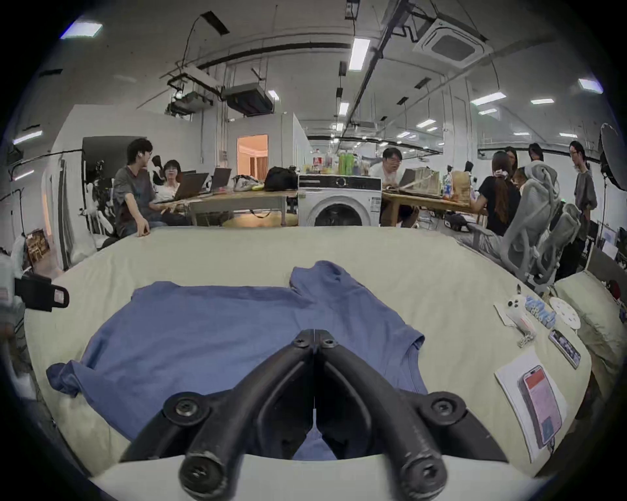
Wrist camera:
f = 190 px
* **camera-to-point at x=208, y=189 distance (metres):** 1.3
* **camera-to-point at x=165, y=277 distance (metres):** 0.4
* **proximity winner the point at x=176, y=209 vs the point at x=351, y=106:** point at x=176, y=209
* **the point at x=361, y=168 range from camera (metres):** 1.2
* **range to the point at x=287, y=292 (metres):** 0.4
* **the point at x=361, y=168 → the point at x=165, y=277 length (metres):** 1.3
